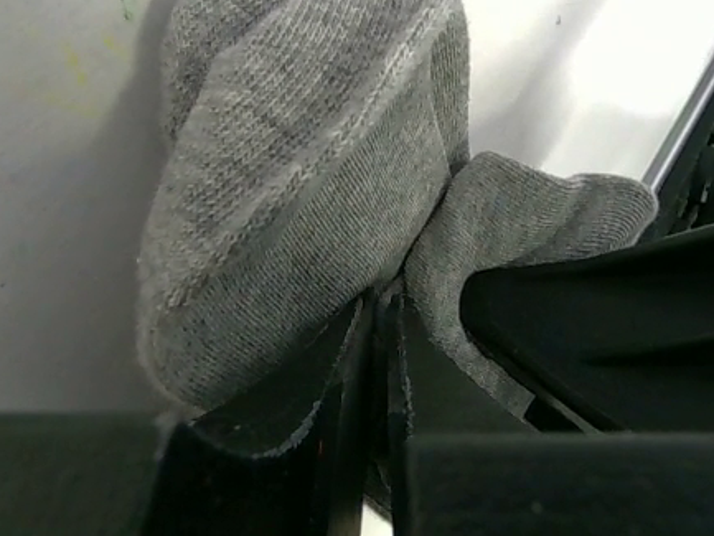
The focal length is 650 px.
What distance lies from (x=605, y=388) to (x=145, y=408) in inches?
3.34

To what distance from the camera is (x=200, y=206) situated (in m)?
0.097

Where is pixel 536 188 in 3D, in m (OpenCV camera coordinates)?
(0.042, -0.018, 0.147)

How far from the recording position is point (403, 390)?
0.298 feet

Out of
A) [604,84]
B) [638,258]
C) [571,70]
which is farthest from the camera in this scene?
[604,84]

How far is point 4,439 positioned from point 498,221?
0.409ft

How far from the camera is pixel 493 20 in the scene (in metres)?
0.162

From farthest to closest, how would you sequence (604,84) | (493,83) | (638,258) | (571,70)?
(604,84), (571,70), (493,83), (638,258)

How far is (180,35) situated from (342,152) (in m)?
0.029

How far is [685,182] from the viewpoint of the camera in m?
0.353

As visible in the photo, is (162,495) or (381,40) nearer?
(162,495)

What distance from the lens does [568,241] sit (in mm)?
150

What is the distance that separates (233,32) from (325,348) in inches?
2.05

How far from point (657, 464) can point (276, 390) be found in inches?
2.55

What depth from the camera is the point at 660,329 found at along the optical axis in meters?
0.126

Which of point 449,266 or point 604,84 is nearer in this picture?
point 449,266

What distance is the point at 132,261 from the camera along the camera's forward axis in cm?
10.3

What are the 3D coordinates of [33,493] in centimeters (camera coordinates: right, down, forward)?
(-1.6, 1.1, 3.4)

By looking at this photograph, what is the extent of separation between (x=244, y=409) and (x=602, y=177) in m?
0.107

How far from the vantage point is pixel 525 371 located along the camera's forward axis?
133 millimetres

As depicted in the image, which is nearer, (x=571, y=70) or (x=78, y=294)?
(x=78, y=294)

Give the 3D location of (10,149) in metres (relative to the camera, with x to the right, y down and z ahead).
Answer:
(-0.044, -0.015, 0.083)

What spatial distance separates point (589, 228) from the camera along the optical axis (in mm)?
149
